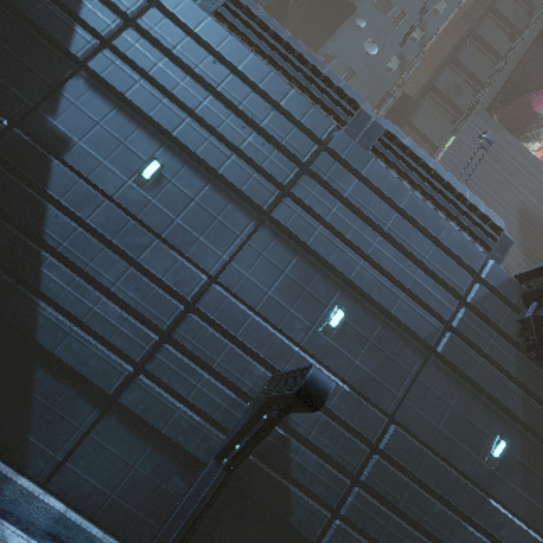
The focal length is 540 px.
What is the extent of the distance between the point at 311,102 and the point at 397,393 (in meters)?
8.86

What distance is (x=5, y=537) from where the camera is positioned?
26.3ft

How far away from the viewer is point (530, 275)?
51.6 feet

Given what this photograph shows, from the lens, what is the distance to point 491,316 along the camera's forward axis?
15.4 metres

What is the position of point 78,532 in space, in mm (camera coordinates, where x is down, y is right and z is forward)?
(5071, -3690, 10654)

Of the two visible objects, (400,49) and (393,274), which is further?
(400,49)

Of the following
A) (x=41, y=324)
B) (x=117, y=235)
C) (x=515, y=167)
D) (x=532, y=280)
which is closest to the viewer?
(x=41, y=324)

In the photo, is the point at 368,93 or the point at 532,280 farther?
the point at 368,93

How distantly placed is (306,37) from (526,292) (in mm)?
27335

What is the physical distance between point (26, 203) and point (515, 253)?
25.5 metres

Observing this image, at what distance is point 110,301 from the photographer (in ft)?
43.2

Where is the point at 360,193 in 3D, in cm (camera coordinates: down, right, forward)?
(-222, 260, 1538)

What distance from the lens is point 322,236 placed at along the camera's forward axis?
14.8 meters

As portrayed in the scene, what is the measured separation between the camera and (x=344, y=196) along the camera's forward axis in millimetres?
15242

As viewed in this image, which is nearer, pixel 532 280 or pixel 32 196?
pixel 32 196

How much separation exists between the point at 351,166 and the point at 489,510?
10.3m

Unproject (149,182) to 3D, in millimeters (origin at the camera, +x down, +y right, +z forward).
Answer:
(-2228, -3041, 14231)

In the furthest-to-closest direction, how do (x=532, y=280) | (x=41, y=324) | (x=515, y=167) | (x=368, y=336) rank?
(x=515, y=167) → (x=532, y=280) → (x=368, y=336) → (x=41, y=324)

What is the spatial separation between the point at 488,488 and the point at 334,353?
5810 millimetres

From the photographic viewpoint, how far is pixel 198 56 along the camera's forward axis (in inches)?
599

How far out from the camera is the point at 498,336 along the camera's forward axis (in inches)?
603

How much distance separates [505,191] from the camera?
3049cm

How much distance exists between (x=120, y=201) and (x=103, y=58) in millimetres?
3806
